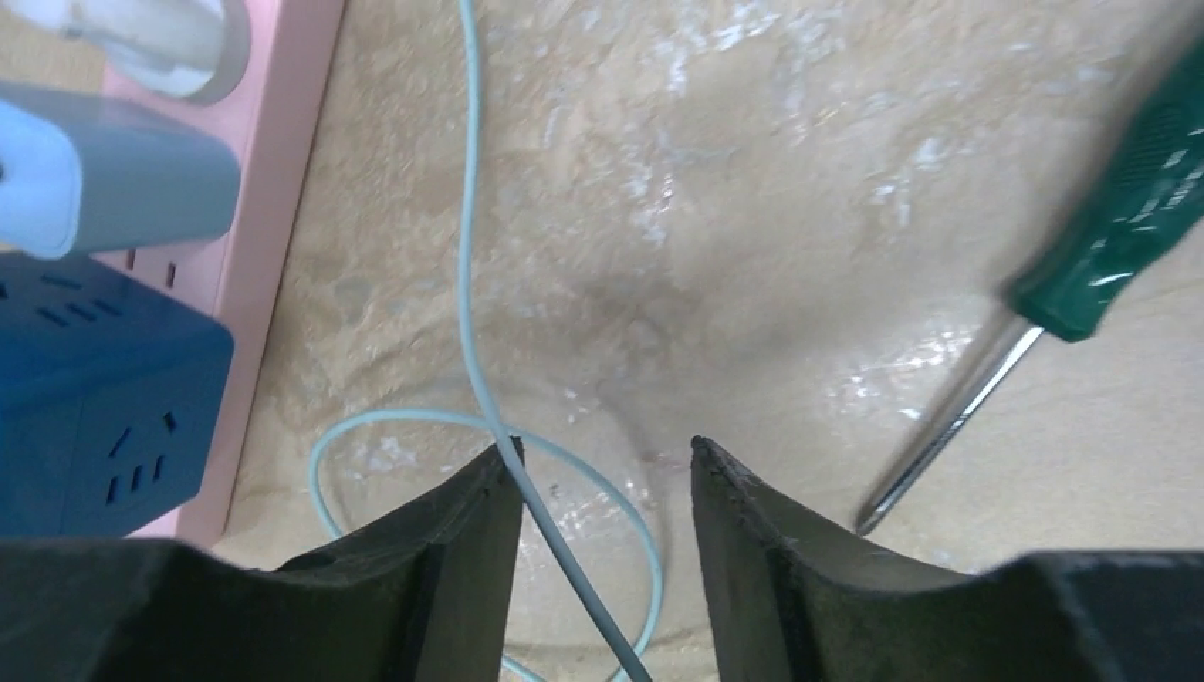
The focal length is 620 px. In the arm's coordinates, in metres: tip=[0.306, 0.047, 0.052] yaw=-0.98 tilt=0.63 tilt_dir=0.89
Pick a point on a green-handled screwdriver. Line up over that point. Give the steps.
Green-handled screwdriver: pixel (1122, 213)
Going straight down, the gripper lands at: (633, 410)
Error right in the picture ≈ 0.111 m
Error up in the picture ≈ 0.058 m
Picture right, in the arm's axes = (cos(yaw), sin(yaw)) = (cos(-0.98), sin(-0.98)) = (0.557, -0.830)
Picture up, in the arm's axes = (-sin(yaw), cos(yaw)) = (0.830, 0.557)
Move = error right × picture right + error up × picture up = 0.111 × (0.557, -0.830) + 0.058 × (0.830, 0.557) = (0.110, -0.060) m
Target = tip + move = (0.306, 0.047) + (0.110, -0.060) = (0.416, -0.013) m
Length of the move = √(0.110² + (-0.060)²) = 0.125 m
Lined up before moving (within 0.02 m)? 0.125 ≥ 0.02, so no
